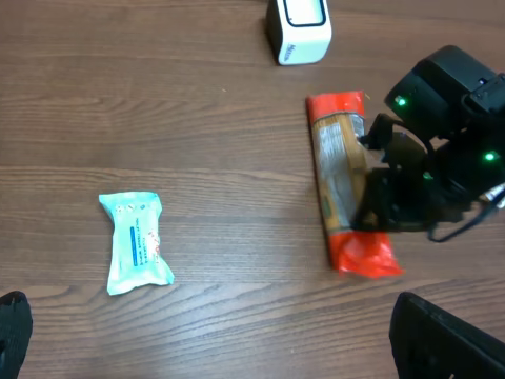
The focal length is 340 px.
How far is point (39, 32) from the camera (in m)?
0.565
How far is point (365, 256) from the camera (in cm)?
43.8
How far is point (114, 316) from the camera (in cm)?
40.6
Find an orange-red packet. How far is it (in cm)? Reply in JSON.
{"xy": [362, 253], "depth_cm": 44.0}
